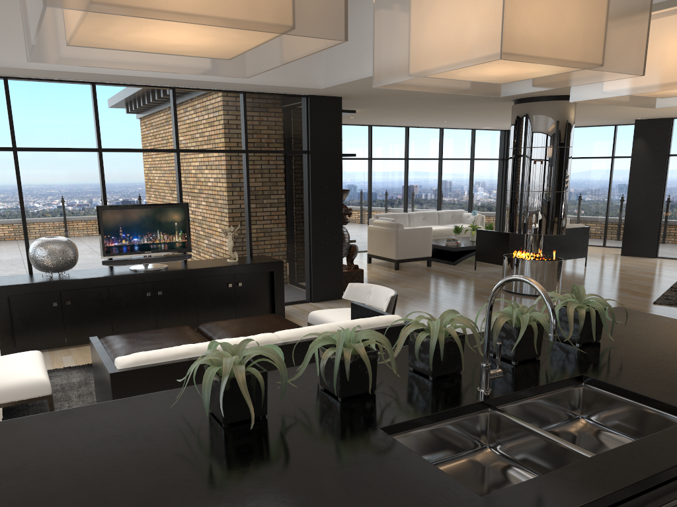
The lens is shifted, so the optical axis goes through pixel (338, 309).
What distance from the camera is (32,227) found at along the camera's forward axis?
20.7 feet

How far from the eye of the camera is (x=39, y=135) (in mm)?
6163

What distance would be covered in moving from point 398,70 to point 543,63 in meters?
0.43

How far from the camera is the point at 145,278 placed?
6.23 metres

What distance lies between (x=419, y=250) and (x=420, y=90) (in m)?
9.03

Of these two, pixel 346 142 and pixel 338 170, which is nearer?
pixel 338 170

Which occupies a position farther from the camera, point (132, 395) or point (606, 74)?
point (132, 395)

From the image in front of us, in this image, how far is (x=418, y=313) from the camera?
24.6 feet

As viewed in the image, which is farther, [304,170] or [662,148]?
[662,148]

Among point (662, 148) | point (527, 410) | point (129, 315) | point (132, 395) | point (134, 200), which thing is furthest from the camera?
point (662, 148)

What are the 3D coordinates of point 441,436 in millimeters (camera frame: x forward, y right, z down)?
(1815, 322, 395)

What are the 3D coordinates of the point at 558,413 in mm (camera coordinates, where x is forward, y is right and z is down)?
(2080, 784, 372)

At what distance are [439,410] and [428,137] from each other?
12524 mm

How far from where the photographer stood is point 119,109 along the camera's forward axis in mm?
6497

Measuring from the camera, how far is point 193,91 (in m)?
6.85

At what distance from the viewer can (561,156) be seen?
7.87 m

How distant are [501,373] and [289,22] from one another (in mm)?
1292

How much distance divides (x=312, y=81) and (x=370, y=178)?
605 centimetres

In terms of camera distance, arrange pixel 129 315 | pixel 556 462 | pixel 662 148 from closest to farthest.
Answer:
1. pixel 556 462
2. pixel 129 315
3. pixel 662 148

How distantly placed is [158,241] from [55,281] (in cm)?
118

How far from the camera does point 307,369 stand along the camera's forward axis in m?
2.18

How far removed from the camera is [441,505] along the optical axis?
1295 mm

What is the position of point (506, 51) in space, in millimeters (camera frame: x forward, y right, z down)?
(1356, 389, -601)
